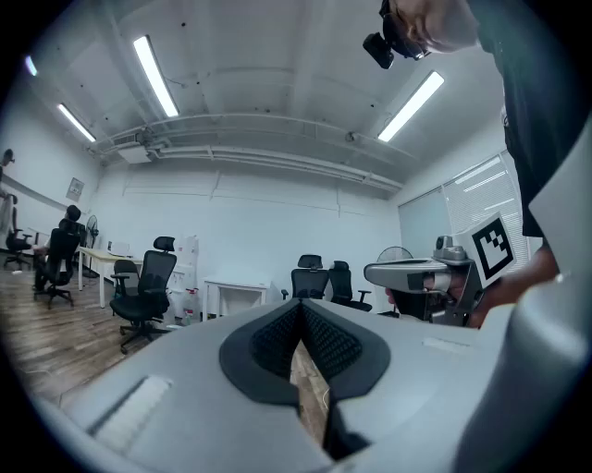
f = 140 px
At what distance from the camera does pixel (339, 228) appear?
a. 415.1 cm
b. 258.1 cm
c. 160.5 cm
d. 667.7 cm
b. 258.1 cm
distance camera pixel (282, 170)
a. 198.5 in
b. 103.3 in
b. 103.3 in
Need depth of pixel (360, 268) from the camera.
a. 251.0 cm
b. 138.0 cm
a. 251.0 cm
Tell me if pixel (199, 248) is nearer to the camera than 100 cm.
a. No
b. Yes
a. No
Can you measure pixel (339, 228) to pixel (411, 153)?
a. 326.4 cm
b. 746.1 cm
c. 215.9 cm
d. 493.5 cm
c. 215.9 cm
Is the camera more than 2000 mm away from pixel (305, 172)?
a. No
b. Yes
b. Yes
